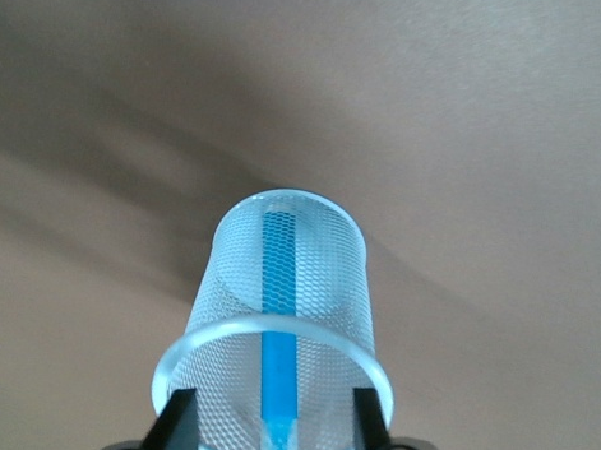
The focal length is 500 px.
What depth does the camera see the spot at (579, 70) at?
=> 20.5 cm.
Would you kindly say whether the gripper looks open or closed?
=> The gripper is open, with its two fingers spread apart.
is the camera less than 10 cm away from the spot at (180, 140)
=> No.
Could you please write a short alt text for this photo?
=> A robot gripper is at a pale mesh cup with a blue pen-like object in it, against a plain greyish-brown surface.
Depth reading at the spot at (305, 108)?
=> 22.1 cm.
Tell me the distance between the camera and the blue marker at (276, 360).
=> 20.8 cm.
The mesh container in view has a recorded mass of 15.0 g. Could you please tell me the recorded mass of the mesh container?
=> The recorded mass of the mesh container is 15.0 g.
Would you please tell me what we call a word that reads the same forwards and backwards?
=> A palindrome
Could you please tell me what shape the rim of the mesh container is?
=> The rim of the mesh container is round.
